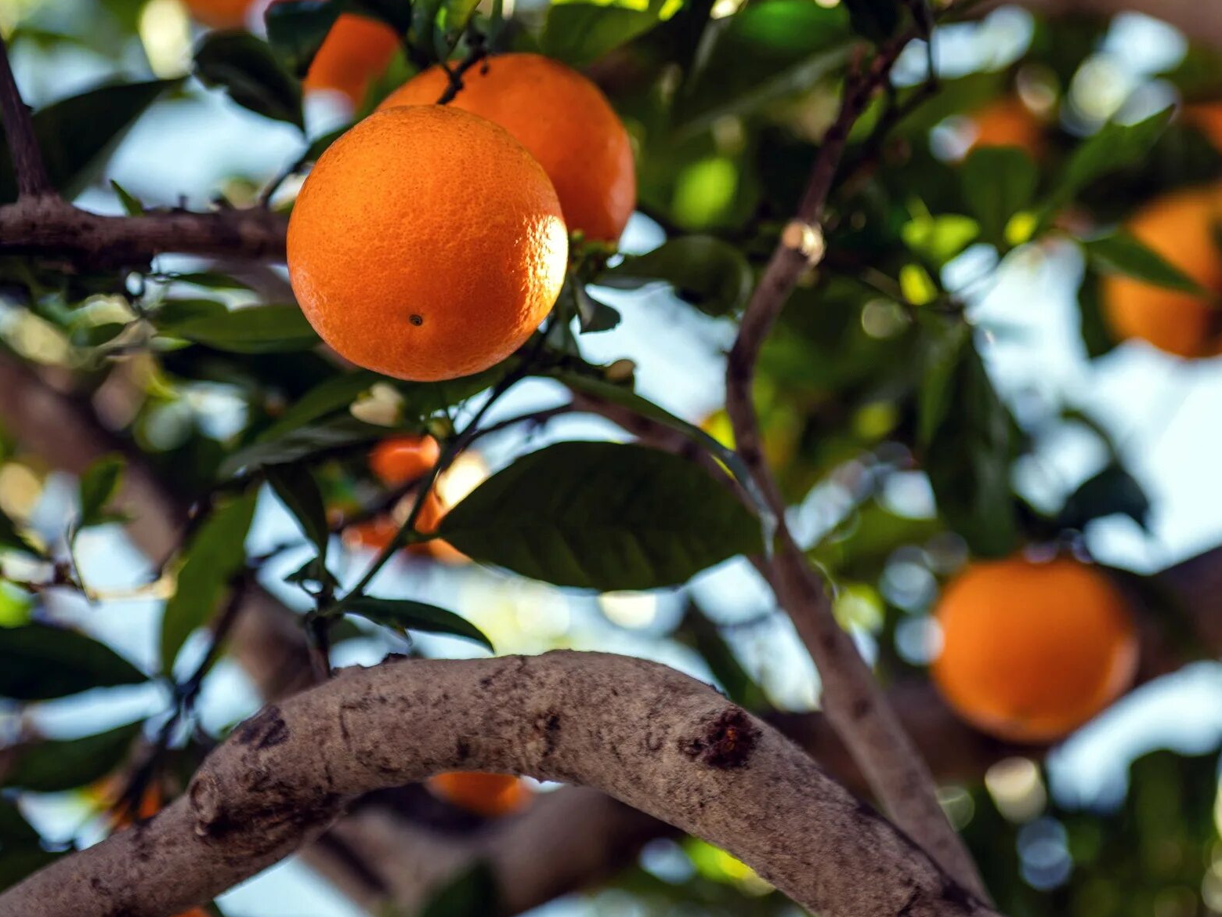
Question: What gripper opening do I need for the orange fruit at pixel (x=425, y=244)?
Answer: 6.6 centimeters

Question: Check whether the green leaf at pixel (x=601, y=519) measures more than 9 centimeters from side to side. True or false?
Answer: false

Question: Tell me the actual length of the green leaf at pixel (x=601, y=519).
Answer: 8.8 centimeters

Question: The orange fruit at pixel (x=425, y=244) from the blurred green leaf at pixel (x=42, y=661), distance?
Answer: 26.5 centimeters

